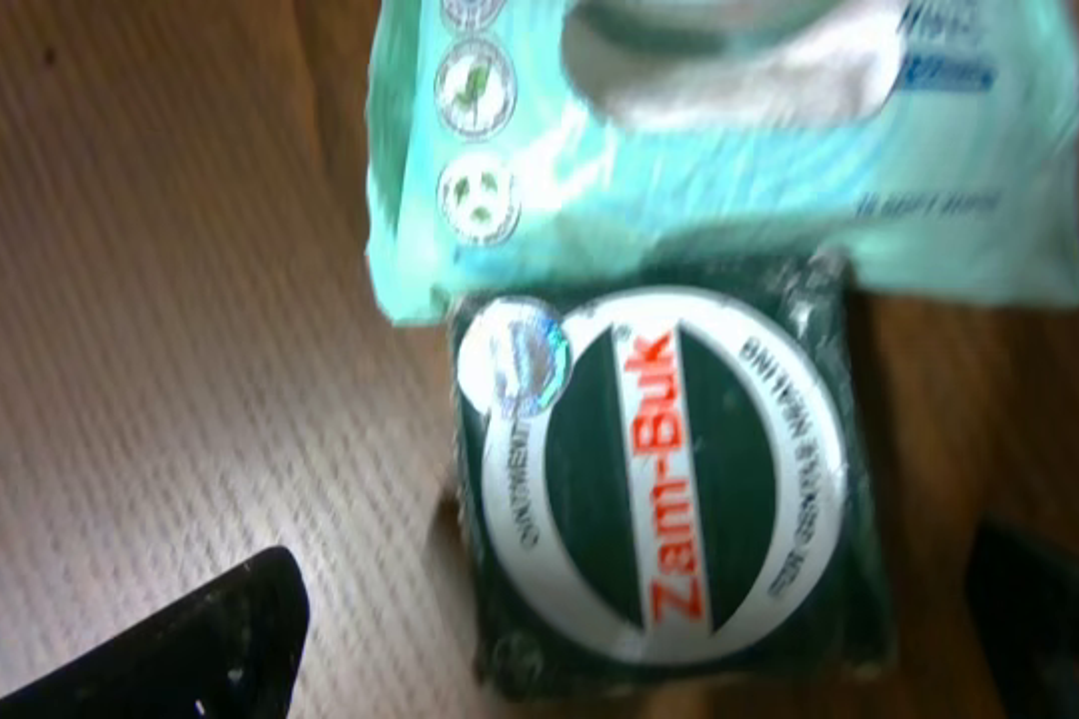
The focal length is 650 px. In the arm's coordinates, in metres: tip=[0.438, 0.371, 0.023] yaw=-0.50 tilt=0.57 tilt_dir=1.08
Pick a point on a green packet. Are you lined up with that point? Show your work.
Green packet: at (668, 502)
Going straight down, the gripper lands at: (618, 590)
Error right in the image ~ 0.008 m
Error up in the image ~ 0.013 m
Image right, in the arm's axes = (cos(yaw), sin(yaw)) = (cos(-0.50), sin(-0.50)) = (0.878, -0.479)
Image up, in the arm's axes = (-sin(yaw), cos(yaw)) = (0.479, 0.878)
Move = error right * image right + error up * image up = 0.008 * (0.878, -0.479) + 0.013 * (0.479, 0.878) = (0.013, 0.008) m
Goal = tip + move = (0.438, 0.371) + (0.013, 0.008) = (0.451, 0.379) m
Length of the move = sqrt(0.013**2 + 0.008**2) = 0.015 m
Lined up (within 0.02 m)? 0.015 < 0.02, so yes
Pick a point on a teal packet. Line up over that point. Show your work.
Teal packet: at (556, 176)
Going straight down, the gripper lands at: (618, 590)
Error right in the image ~ -0.009 m
Error up in the image ~ 0.060 m
Image right, in the arm's axes = (cos(yaw), sin(yaw)) = (cos(-0.50), sin(-0.50)) = (0.878, -0.479)
Image up, in the arm's axes = (-sin(yaw), cos(yaw)) = (0.479, 0.878)
Move = error right * image right + error up * image up = -0.009 * (0.878, -0.479) + 0.060 * (0.479, 0.878) = (0.021, 0.057) m
Goal = tip + move = (0.438, 0.371) + (0.021, 0.057) = (0.459, 0.428) m
Length of the move = sqrt(0.021**2 + 0.057**2) = 0.061 m
Already lined up (within 0.02 m)? 0.061 >= 0.02, so no
